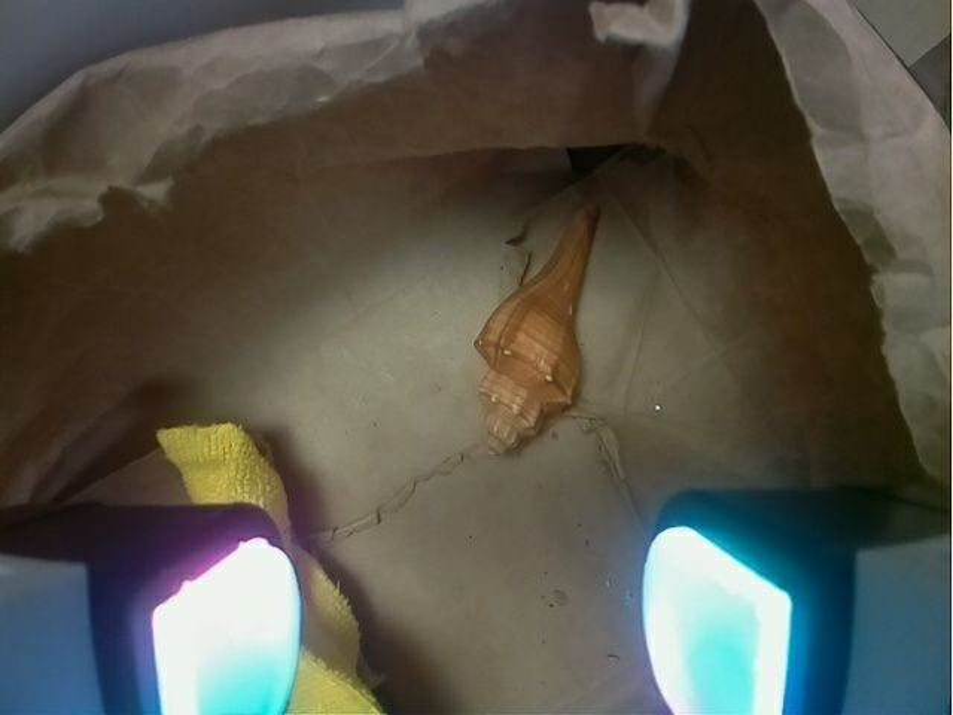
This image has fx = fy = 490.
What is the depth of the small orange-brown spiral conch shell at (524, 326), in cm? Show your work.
Real size: about 2.7 cm
Edge pixels: (487, 322), (575, 333)
Size in the image = sqrt((575 - 487)^2 + (333 - 322)^2) = 89 px
Distance from the camera = focal length * real size / size in the image = 490 * 2.7 / 89 = 14.9 cm
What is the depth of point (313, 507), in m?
0.168
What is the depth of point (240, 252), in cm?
14.8
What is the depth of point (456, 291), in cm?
17.0
